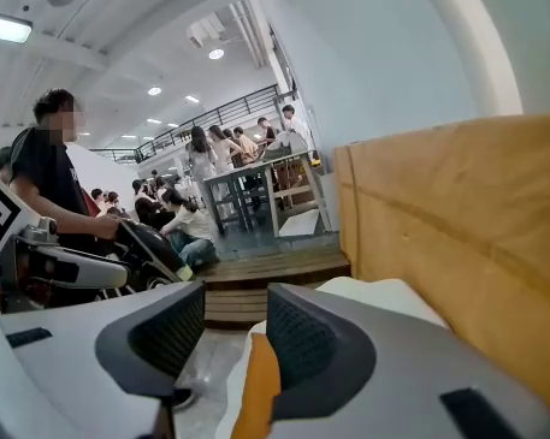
Question: Please determine how far apart the spot at pixel (175, 206) and the spot at pixel (350, 231) are.
(a) 1.66 m
(b) 0.77 m
Answer: a

Question: Please determine how far apart the spot at pixel (238, 36) and the spot at pixel (266, 360) are.
(a) 23.29 m
(b) 12.53 m
(c) 6.74 m
(d) 43.28 m
Answer: c

Question: Please determine how far apart the spot at pixel (237, 254) and the spot at pixel (185, 223) are.
(a) 1.24 m
(b) 0.15 m
(c) 0.30 m
(d) 0.61 m
Answer: d

Question: distance camera the spot at pixel (266, 360)
(a) 0.13 m
(b) 0.28 m
(c) 0.61 m
(d) 1.32 m
Answer: c

Question: Pick the farther one: the spot at pixel (175, 206) or the spot at pixel (327, 111).
(a) the spot at pixel (327, 111)
(b) the spot at pixel (175, 206)
Answer: b

Question: Find which of the spot at pixel (237, 254) and the spot at pixel (238, 36) lies farther from the camera.
(a) the spot at pixel (238, 36)
(b) the spot at pixel (237, 254)
Answer: a

Question: Depth of the spot at pixel (350, 231) from the viewer?
(a) 1.27 m
(b) 5.14 m
(c) 2.56 m
Answer: a

